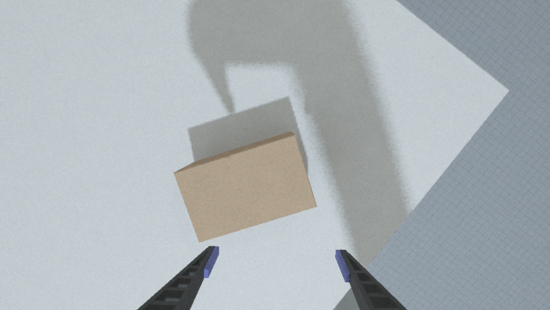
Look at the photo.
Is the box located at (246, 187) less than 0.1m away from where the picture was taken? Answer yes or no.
No.
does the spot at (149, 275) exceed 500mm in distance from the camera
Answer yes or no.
No.
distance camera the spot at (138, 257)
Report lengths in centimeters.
30cm.
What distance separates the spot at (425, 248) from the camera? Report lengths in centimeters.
95cm.
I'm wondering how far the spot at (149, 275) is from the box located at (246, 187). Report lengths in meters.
0.17m.
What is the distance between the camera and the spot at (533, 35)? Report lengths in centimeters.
86cm.
